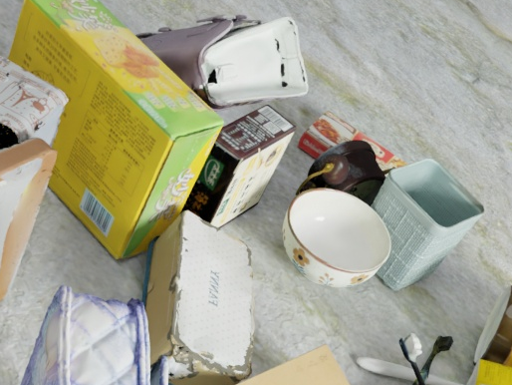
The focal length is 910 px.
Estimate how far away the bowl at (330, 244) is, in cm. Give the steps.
Endpoints: (283, 237), (390, 237)
Actual size: about 11.2 cm
Size in pixels = 390 - 283 = 107 px
Distance from the camera = focal length * actual size / size in pixels = 910 * 11.2 / 107 = 95.3 cm
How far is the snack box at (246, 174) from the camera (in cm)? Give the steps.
Endpoints: (270, 105), (211, 225)
Actual size: about 13.3 cm
Size in pixels = sqrt((270 - 211)^2 + (225 - 105)^2) = 134 px
Distance from the camera = focal length * actual size / size in pixels = 910 * 13.3 / 134 = 90.3 cm
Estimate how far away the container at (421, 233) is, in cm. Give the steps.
Endpoints: (377, 276), (465, 188)
Actual size: about 13.6 cm
Size in pixels = sqrt((465 - 377)^2 + (276 - 188)^2) = 124 px
Distance from the camera = focal length * actual size / size in pixels = 910 * 13.6 / 124 = 99.8 cm
